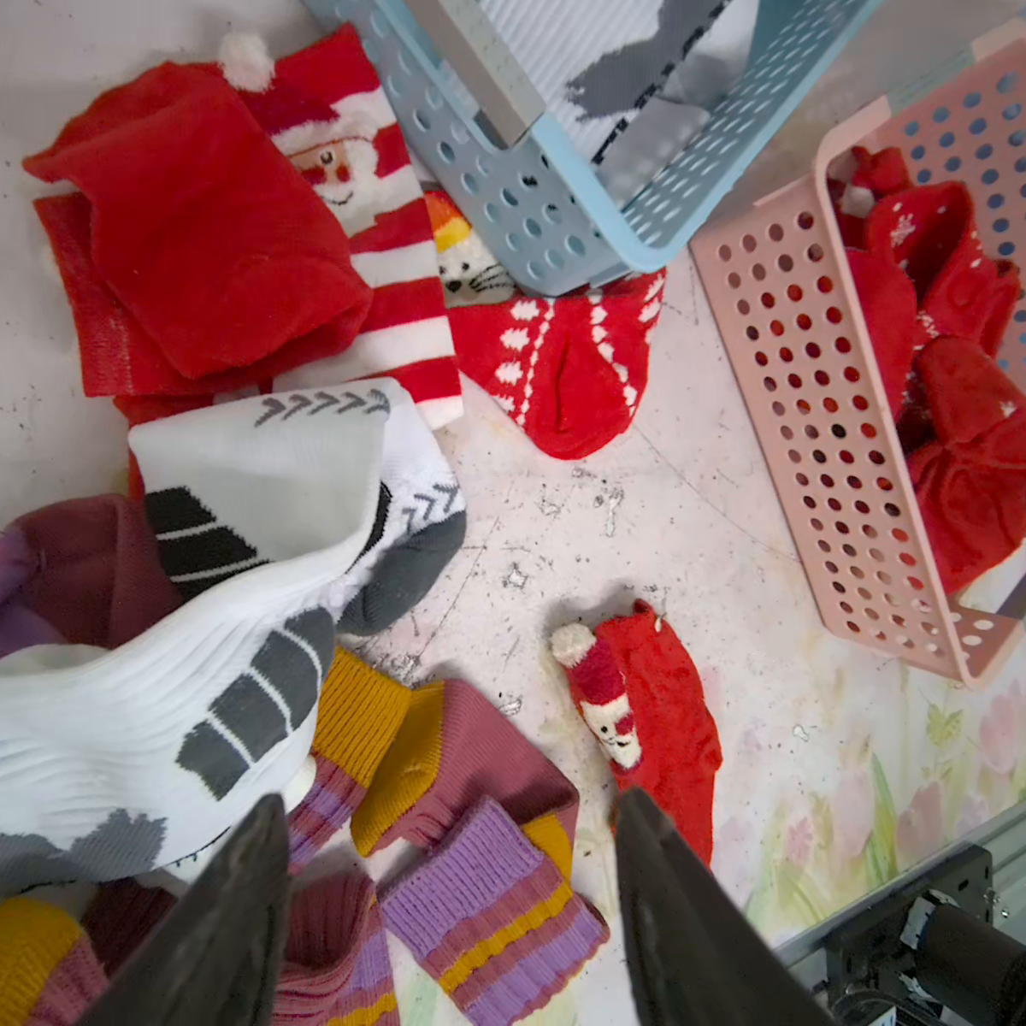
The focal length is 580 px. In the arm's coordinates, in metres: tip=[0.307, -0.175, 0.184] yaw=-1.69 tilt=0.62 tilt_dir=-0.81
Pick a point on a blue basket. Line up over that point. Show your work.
Blue basket: pixel (564, 240)
Where the gripper would land: (327, 669)
Offset right in the picture ~ 0.095 m
Offset up in the picture ~ 0.146 m
Picture right, in the arm's axes = (cos(yaw), sin(yaw)) = (cos(-1.69), sin(-1.69)) = (-0.119, -0.993)
Picture up, in the arm's axes = (-sin(yaw), cos(yaw)) = (0.993, -0.119)
Move = offset right * picture right + offset up * picture up = 0.095 * (-0.119, -0.993) + 0.146 * (0.993, -0.119) = (0.134, -0.112) m
Target = tip + move = (0.307, -0.175) + (0.134, -0.112) = (0.441, -0.287) m
Length of the move = sqrt(0.134**2 + (-0.112)**2) = 0.175 m
Lined up already (within 0.02 m)? 0.175 >= 0.02, so no
